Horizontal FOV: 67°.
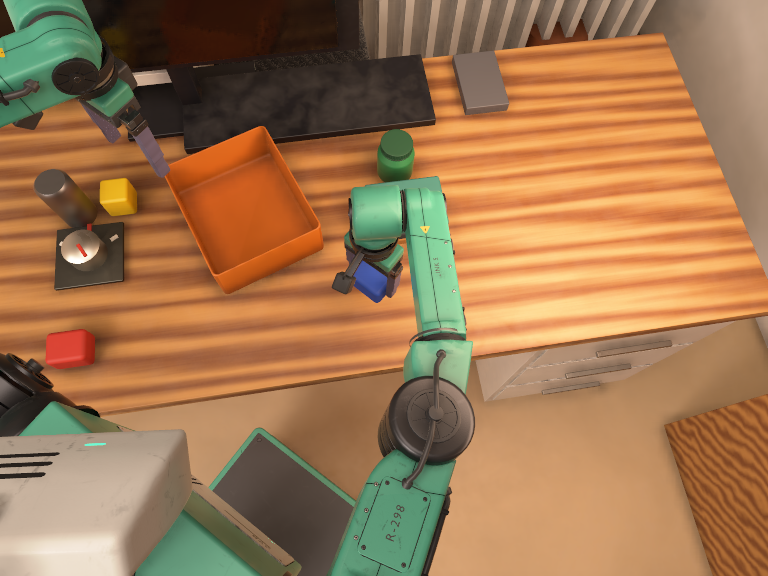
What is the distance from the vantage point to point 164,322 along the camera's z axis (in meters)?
1.03

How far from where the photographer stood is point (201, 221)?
1.09 metres

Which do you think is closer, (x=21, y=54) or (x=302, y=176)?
(x=21, y=54)

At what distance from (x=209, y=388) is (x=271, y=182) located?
0.41m

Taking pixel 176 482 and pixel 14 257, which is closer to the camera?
pixel 176 482

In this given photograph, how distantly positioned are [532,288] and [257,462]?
0.80m

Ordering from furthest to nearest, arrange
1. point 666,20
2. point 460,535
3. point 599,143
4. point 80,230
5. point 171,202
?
1. point 666,20
2. point 460,535
3. point 599,143
4. point 171,202
5. point 80,230

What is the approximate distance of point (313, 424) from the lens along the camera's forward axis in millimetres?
1694

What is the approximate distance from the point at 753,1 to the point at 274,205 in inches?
60.62

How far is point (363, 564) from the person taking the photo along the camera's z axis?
51.0 cm

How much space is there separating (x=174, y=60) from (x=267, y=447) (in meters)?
0.90

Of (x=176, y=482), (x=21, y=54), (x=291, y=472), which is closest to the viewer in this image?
(x=176, y=482)

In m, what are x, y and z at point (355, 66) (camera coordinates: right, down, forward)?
(-0.059, -0.462, 1.216)

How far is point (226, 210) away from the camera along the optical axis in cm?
110.5

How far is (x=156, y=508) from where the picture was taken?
307 mm

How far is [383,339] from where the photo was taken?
1024 mm

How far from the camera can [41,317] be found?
1.02m

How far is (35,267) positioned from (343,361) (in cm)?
58.7

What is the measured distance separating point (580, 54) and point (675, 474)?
3.896 feet

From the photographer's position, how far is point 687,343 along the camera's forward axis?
4.327 feet

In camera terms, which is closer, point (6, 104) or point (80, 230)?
point (6, 104)

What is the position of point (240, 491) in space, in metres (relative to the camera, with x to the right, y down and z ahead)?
(-0.343, 0.487, 1.396)

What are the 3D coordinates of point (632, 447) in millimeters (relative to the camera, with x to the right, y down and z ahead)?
(721, 463, 1693)
